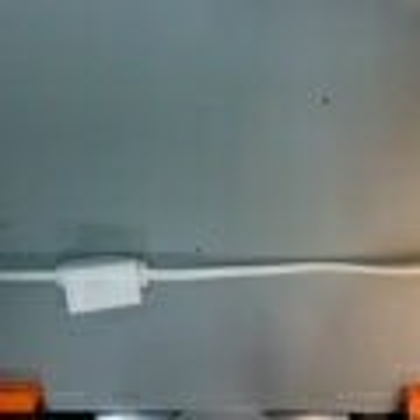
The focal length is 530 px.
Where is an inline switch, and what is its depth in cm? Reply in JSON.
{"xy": [99, 281], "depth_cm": 32.8}
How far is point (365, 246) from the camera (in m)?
0.342
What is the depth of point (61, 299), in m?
0.362
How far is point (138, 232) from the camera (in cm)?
34.2
